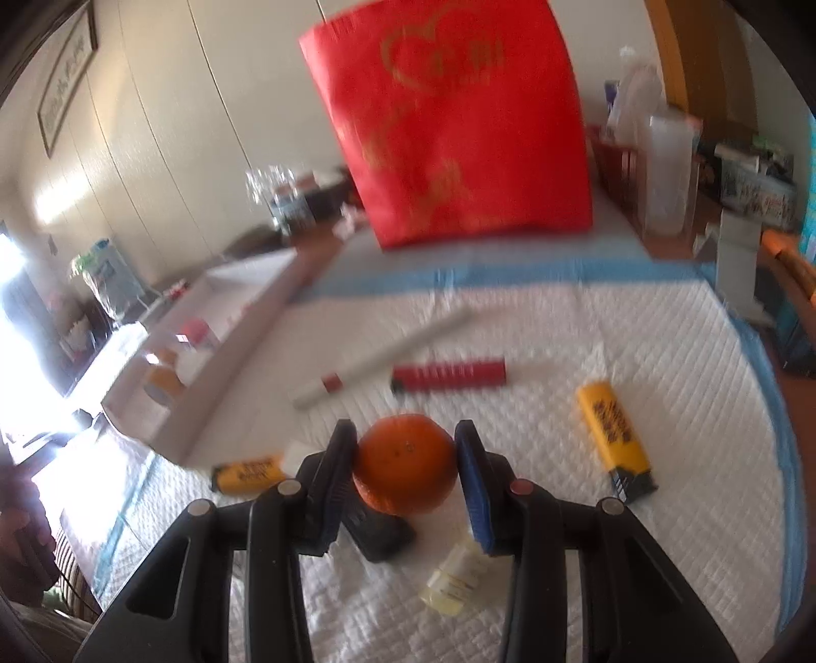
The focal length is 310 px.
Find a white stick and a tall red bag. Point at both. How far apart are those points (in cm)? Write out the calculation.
White stick: at (434, 328), depth ≈ 24.7 cm
Tall red bag: at (454, 109), depth ≈ 23.0 cm
Difference across the image ≈ 20.6 cm
Depth difference = 24.7 − 23.0 = 1.7 cm
Straight-line distance = √(difference across the image² + depth difference²) = √(20.6² + 1.7²) = 20.7 cm
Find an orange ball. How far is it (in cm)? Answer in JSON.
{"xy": [406, 473], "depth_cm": 9.2}
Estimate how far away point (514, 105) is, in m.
0.211
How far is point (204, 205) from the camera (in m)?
0.893
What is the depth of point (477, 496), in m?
0.074
